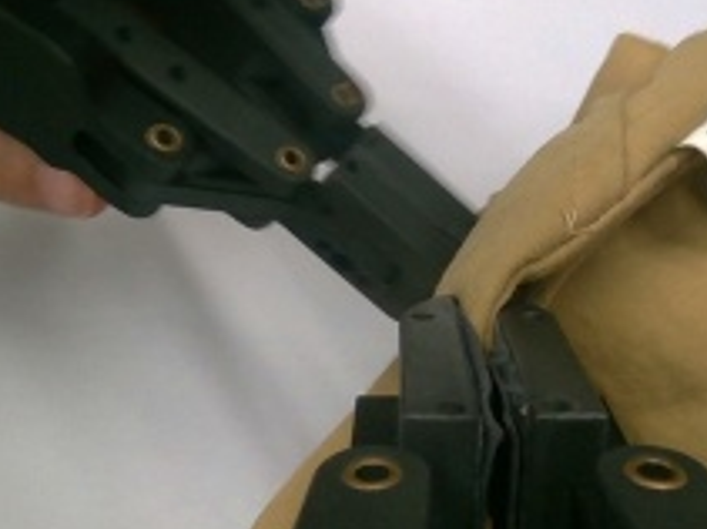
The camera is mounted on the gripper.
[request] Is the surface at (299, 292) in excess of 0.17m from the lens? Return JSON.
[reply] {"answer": true}
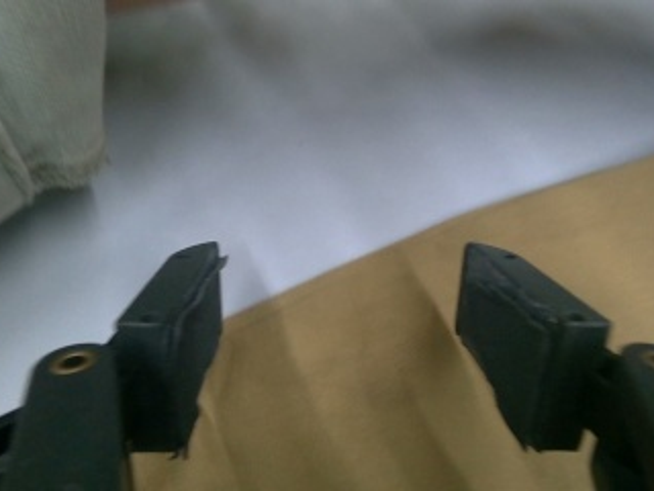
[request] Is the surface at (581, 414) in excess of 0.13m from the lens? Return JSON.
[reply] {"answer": false}
